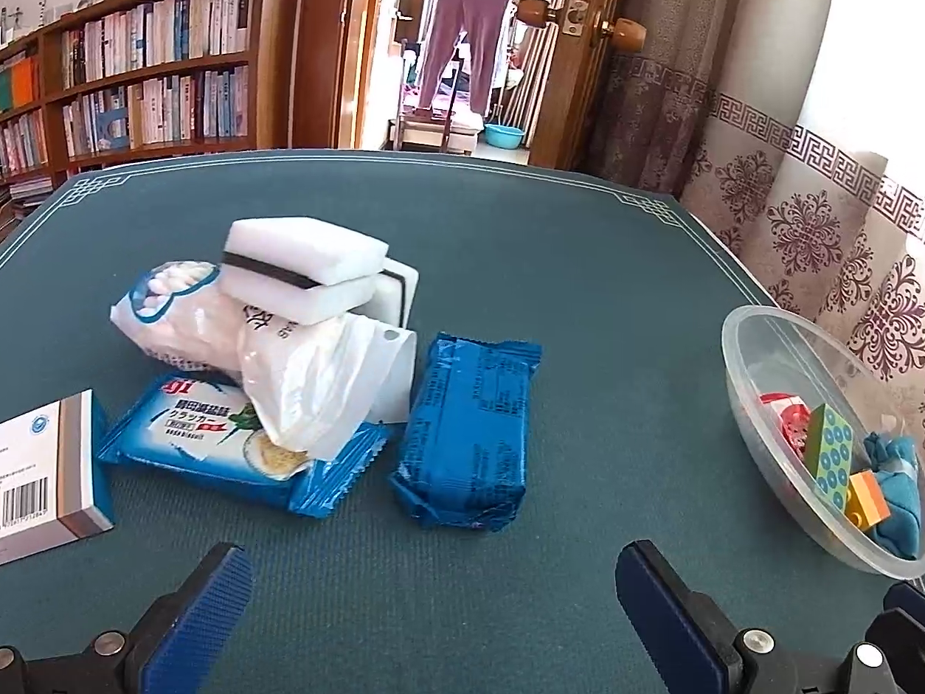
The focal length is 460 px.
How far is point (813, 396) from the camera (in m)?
0.267
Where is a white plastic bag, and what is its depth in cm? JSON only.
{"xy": [301, 369], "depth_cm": 15.6}
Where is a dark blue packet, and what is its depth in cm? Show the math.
Position in the image: (470, 435)
Edges: (406, 426), (527, 440)
Size in pixels = √((527 − 406)² + (440 − 426)²) = 122 px
True size ≈ 4.7 cm
Depth = focal length × true size / size in pixels = 460 × 4.7 / 122 = 17.7 cm
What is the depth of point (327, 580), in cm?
14.8
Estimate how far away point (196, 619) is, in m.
0.079
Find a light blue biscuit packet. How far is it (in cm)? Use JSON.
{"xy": [227, 442], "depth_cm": 15.3}
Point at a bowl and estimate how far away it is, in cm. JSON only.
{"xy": [743, 369], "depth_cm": 21.0}
